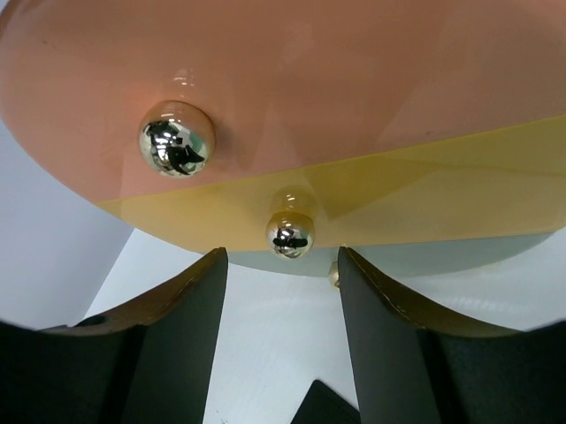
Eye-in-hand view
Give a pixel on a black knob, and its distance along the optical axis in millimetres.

There isn't a black knob in this view.

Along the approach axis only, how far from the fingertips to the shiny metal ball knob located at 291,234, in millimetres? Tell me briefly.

Estimated 11 mm.

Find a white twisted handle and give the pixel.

The camera can't see the white twisted handle from here.

